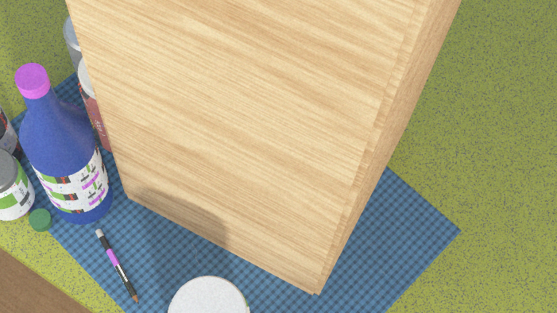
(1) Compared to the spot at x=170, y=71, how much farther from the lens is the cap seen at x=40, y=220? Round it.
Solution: 0.33 metres
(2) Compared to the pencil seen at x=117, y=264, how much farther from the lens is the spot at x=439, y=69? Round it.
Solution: 0.16 metres
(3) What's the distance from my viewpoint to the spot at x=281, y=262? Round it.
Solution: 0.94 metres
